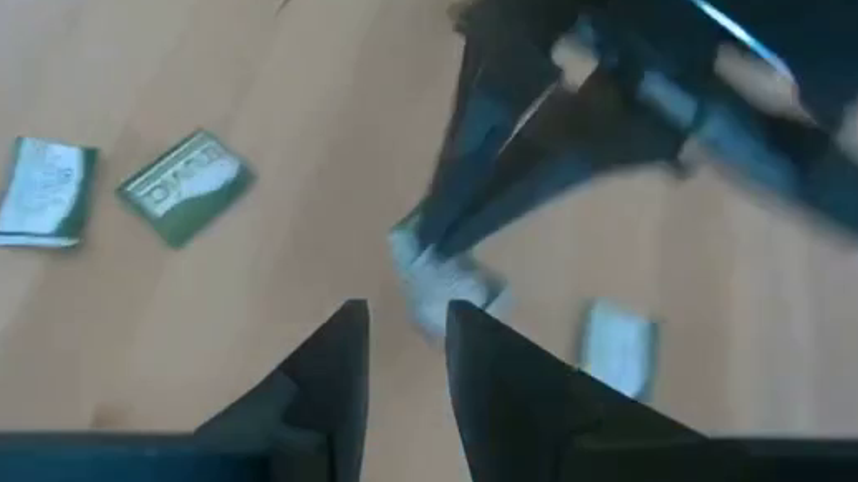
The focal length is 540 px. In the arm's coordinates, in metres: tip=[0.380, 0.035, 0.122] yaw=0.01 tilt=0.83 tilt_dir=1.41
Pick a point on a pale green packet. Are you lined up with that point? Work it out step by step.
Pale green packet: at (38, 219)
Going straight down, the gripper lands at: (318, 430)
Gap right in the picture ≈ -0.126 m
Gap up in the picture ≈ 0.081 m
Picture right, in the arm's axes = (cos(yaw), sin(yaw)) = (cos(0.01), sin(0.01)) = (1.000, 0.010)
Picture up, in the arm's axes = (-sin(yaw), cos(yaw)) = (-0.010, 1.000)
Move = gap right × picture right + gap up × picture up = -0.126 × (1.000, 0.010) + 0.081 × (-0.010, 1.000) = (-0.127, 0.080) m
Target = tip + move = (0.380, 0.035) + (-0.127, 0.080) = (0.253, 0.115) m
Distance to move = √((-0.127)² + 0.080²) = 0.150 m
Lined up (within 0.02 m)? 0.150 ≥ 0.02, so no
